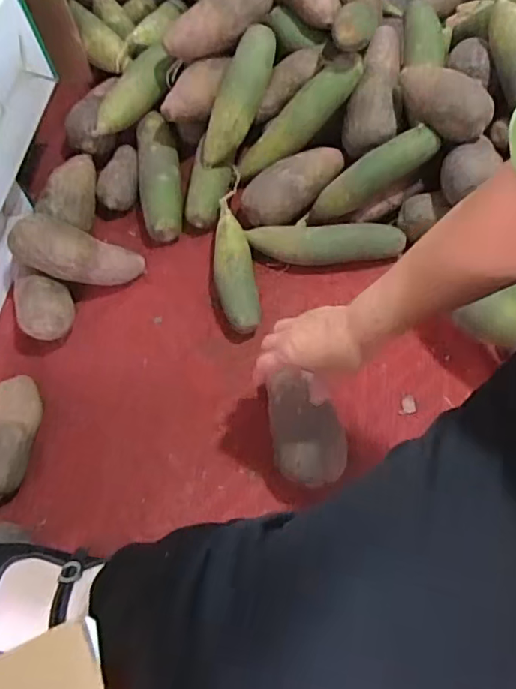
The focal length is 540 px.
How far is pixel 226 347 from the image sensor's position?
71.6 centimetres

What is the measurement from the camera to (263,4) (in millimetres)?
772

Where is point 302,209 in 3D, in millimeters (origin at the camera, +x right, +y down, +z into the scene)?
(64, -190, 739)

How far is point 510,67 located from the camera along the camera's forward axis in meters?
0.65

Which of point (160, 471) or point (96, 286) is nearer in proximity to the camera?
point (160, 471)

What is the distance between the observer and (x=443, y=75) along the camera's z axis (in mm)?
655

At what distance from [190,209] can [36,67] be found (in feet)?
0.86

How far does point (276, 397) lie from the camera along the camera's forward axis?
636 millimetres

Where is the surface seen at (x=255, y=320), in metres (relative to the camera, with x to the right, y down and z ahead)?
(-0.002, -0.031, 0.669)

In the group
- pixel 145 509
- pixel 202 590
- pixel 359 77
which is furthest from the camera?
pixel 359 77

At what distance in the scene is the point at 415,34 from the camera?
715mm

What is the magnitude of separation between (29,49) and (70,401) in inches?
17.56

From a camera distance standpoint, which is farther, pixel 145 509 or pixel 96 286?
pixel 96 286

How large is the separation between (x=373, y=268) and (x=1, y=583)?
1.812ft

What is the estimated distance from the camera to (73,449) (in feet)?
2.24

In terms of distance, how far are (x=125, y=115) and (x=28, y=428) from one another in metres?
0.45

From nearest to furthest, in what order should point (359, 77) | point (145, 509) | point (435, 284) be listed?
point (435, 284), point (145, 509), point (359, 77)

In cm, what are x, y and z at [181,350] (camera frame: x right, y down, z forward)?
(-10.1, 0.6, 72.5)

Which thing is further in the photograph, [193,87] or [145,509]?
[193,87]

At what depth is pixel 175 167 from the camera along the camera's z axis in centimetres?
77.9

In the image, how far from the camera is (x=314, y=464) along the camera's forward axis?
572 millimetres

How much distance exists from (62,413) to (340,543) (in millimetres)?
534

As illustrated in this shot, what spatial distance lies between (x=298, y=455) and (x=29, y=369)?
0.38 m
